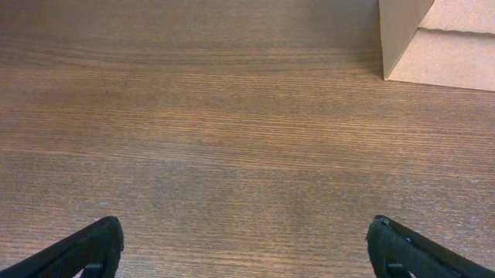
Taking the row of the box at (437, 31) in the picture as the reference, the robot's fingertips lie below it.
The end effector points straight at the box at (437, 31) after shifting 136 mm right and 64 mm up.
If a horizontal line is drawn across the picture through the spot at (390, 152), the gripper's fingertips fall below it.
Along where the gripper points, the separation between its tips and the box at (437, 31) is 124 mm.
